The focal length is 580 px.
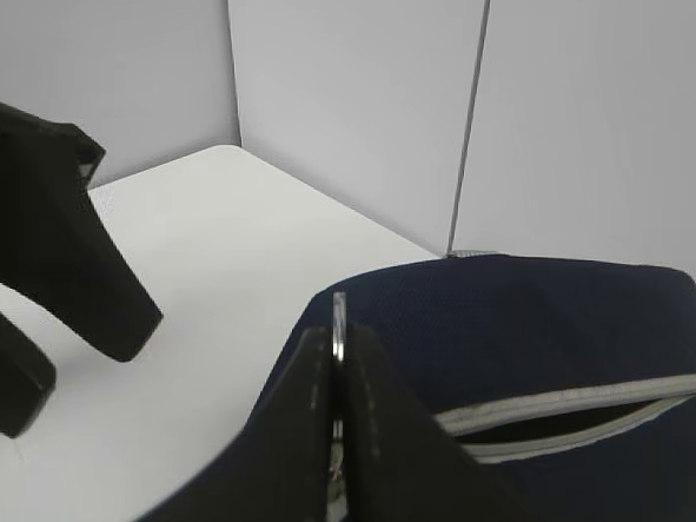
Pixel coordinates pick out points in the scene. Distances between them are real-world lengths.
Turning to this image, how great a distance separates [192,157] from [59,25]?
0.774 ft

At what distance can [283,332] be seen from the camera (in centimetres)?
52.9

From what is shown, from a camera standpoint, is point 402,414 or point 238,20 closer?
point 402,414

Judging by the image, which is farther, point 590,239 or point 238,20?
point 238,20

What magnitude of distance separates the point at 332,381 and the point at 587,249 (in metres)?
0.45

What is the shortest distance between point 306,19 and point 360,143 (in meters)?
0.15

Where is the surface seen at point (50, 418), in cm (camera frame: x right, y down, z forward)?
(-23.1, 12.2, 45.3)

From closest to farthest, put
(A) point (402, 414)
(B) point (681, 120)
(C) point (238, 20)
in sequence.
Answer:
1. (A) point (402, 414)
2. (B) point (681, 120)
3. (C) point (238, 20)

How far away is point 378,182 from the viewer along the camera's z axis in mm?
662

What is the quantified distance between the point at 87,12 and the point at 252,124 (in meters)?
0.25

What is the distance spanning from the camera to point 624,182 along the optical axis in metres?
0.44

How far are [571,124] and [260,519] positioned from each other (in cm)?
45.7

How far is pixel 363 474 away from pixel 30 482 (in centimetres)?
42.4

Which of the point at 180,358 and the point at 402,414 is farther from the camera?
the point at 180,358

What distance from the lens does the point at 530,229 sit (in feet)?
1.73

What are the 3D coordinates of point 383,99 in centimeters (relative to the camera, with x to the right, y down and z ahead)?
(3.7, -16.9, 60.2)

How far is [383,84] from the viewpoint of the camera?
0.59 m

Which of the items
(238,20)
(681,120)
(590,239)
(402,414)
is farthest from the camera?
(238,20)

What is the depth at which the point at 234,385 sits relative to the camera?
1.567 ft

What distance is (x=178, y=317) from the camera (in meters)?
0.55

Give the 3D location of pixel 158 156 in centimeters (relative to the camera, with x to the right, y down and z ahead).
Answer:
(-26.1, -14.5, 79.4)

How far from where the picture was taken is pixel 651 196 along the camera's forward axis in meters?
0.43

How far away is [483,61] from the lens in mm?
492
